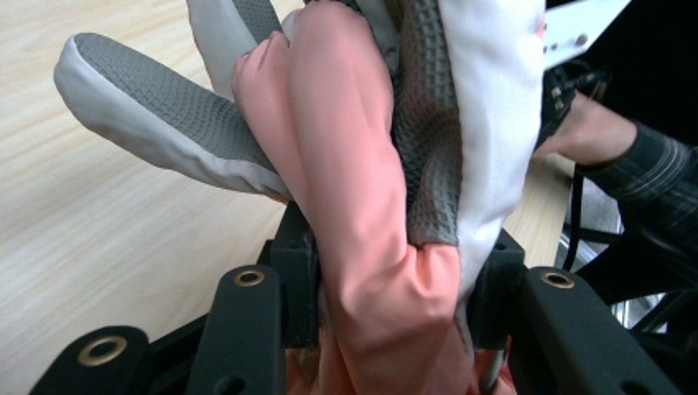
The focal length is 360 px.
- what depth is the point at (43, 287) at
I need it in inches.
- 7 inches or so.
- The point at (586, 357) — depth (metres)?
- It's 0.05 metres away.
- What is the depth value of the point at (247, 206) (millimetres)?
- 244 millimetres or so.
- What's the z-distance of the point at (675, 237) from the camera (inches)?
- Estimated at 14 inches.
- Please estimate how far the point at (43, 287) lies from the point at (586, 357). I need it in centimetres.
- Around 23 centimetres, point to point.
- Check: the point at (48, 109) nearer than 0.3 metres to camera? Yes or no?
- Yes
